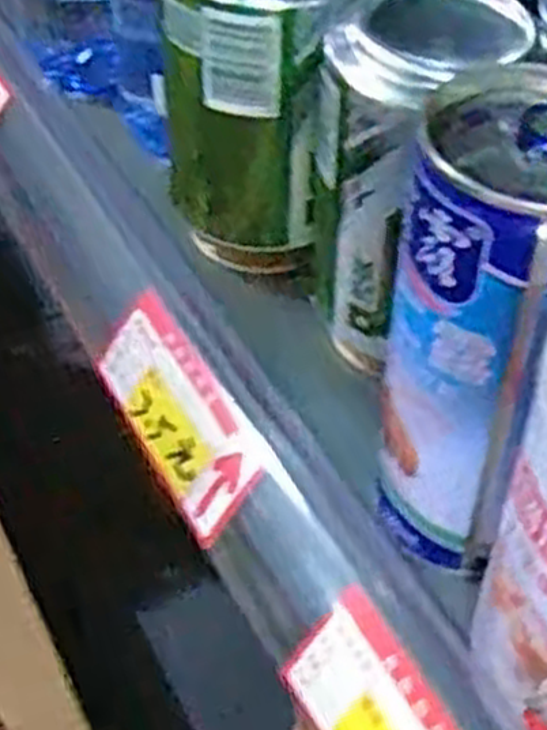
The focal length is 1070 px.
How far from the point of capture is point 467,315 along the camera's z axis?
0.225 metres

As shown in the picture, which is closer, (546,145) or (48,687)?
(546,145)

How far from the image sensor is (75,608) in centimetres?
75.3

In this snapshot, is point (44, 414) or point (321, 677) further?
point (44, 414)

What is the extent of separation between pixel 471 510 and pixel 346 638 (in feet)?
0.187

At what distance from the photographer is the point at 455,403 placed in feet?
0.818

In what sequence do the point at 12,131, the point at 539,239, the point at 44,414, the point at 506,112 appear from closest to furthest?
the point at 539,239
the point at 506,112
the point at 12,131
the point at 44,414

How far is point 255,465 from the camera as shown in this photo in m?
0.337

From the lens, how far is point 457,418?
25.4 centimetres

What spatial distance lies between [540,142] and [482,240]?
3.1 centimetres

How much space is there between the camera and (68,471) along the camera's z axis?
0.731 m

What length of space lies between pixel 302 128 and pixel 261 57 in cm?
2.8

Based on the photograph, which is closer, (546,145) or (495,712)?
(546,145)

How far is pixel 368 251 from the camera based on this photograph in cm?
30.3

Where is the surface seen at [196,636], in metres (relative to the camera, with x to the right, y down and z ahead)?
(-0.051, 0.185, 0.749)

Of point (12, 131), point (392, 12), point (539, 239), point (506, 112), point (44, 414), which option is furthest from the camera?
point (44, 414)

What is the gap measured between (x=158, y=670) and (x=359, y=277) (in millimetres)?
509

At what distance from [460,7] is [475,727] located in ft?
0.615

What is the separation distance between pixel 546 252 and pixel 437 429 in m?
0.069

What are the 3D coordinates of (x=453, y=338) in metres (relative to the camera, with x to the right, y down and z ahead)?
(0.040, -0.006, 0.233)

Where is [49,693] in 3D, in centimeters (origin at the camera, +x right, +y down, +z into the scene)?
(-14.9, 22.1, 75.0)

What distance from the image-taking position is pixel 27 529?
2.418 ft

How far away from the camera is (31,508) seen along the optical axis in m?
0.736
